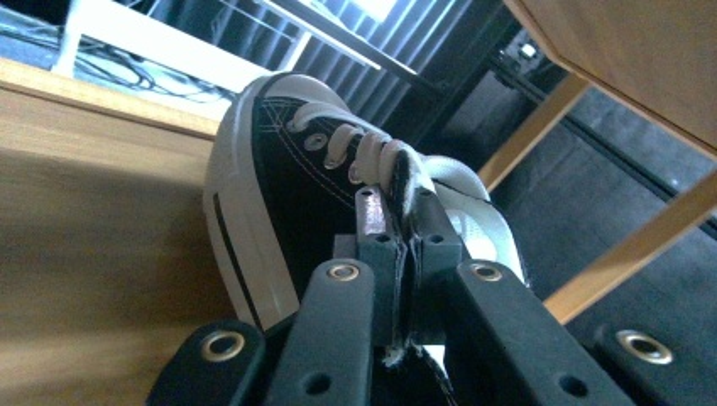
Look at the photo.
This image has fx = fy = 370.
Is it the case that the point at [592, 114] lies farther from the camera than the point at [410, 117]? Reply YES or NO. NO
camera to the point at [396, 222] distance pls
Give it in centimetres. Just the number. 9
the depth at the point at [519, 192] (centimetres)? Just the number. 129
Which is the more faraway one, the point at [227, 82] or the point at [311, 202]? point at [227, 82]
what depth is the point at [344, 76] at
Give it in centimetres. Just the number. 176
